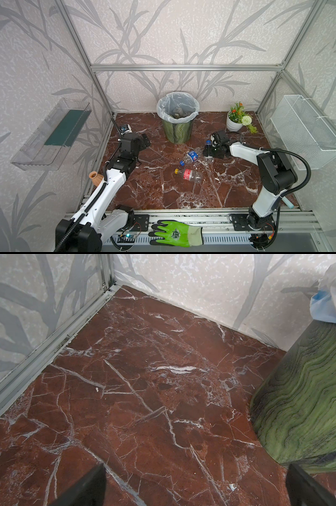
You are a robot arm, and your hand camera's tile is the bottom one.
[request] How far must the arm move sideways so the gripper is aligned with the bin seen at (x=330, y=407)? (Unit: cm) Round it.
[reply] Right: 16 cm
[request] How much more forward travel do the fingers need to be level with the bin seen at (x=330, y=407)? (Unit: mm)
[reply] 109 mm
